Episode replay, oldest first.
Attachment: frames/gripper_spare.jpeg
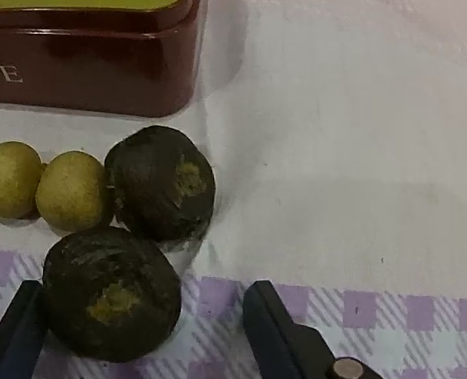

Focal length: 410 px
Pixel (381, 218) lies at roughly 14.9 centimeters from the camera.
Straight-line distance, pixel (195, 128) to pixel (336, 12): 10.4 centimeters.
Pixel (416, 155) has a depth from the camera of 16.4 centimeters.
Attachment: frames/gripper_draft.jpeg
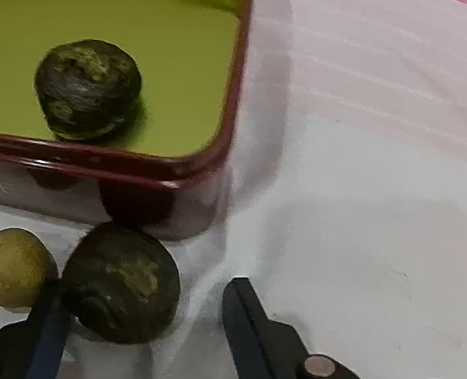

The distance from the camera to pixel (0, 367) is 7.0 centimeters.
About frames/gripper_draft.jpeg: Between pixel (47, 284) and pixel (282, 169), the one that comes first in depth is pixel (47, 284).
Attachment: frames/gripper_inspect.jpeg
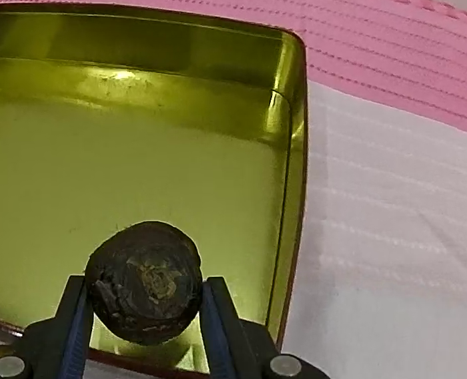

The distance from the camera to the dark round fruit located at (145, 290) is 10.6 centimeters.
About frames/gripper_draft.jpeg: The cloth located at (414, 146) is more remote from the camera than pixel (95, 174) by 6.9 centimeters.
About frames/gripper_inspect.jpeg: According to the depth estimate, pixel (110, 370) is 15.8 centimeters from the camera.
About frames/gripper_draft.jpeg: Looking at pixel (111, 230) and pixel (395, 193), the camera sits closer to pixel (111, 230).
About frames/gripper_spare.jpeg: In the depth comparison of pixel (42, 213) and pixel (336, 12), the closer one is pixel (42, 213).
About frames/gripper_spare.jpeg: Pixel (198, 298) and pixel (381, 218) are 7.4 centimeters apart.
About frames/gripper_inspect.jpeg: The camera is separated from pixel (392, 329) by 18.2 centimeters.
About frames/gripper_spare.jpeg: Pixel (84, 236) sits 11.2 centimeters from the camera.
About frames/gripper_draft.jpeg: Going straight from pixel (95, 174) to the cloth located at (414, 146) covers 13.2 centimeters.
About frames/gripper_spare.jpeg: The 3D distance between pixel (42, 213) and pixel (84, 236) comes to 2.2 centimeters.
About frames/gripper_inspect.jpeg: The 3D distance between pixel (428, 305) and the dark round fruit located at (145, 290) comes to 15.4 centimeters.
